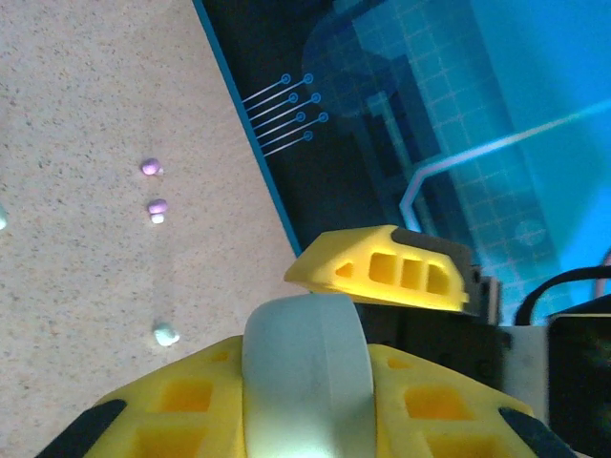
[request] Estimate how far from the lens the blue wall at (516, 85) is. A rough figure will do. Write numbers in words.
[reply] Fifty-six centimetres.
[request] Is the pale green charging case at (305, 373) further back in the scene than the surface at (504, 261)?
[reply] No.
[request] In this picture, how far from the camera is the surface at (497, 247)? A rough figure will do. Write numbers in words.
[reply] Sixty-two centimetres.
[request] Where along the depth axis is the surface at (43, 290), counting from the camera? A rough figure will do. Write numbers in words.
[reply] Twenty-seven centimetres.
